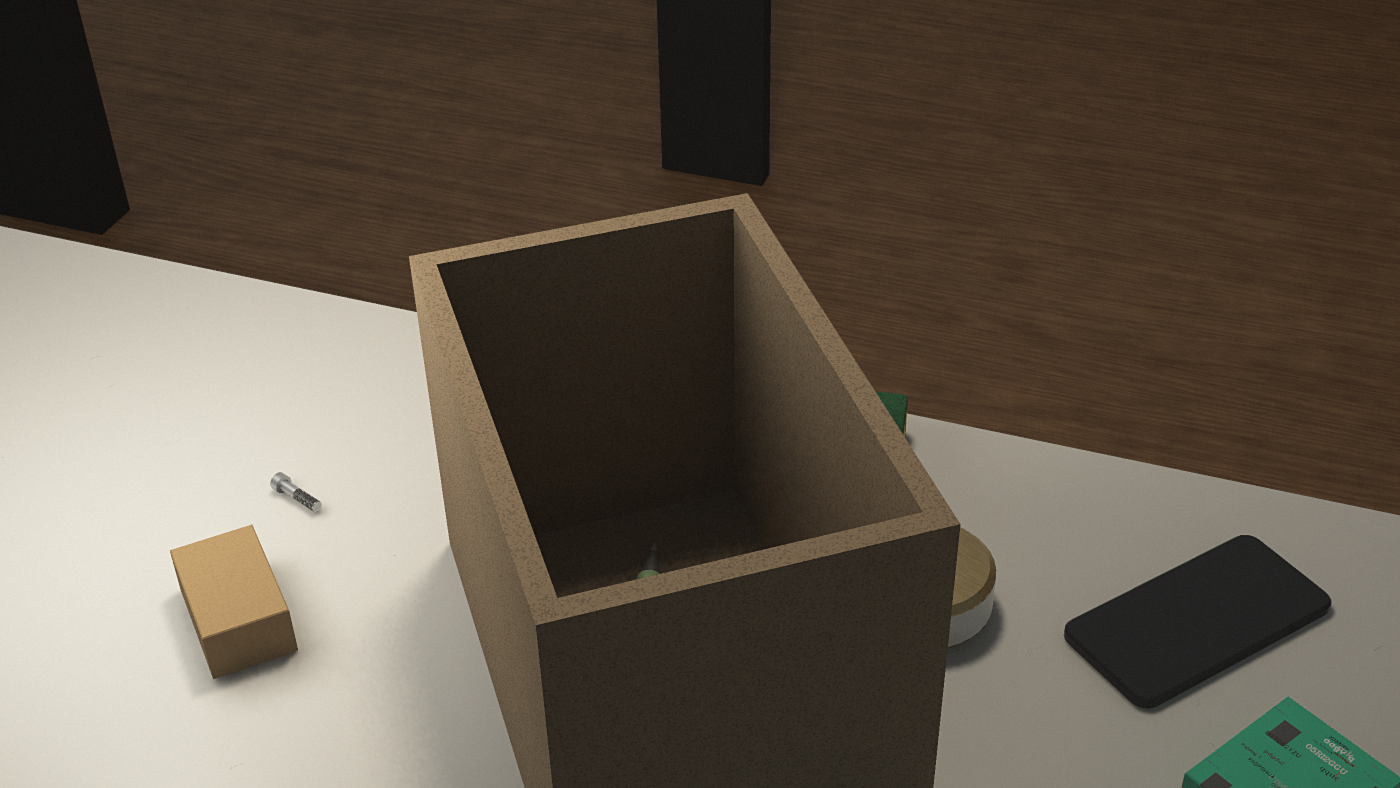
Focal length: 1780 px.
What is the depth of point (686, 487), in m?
1.146
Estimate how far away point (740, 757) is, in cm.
86.6
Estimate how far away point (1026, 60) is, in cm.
335.9
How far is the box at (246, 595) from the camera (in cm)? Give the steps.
True span ≈ 5.3 cm
Opposite edges: (190, 615), (278, 585)
Span in pixels = √((278 − 190)² + (615 − 585)²) = 93 px
Distance = focal length × true span / span in pixels = 1780 × 5.3 / 93 = 101.4 cm
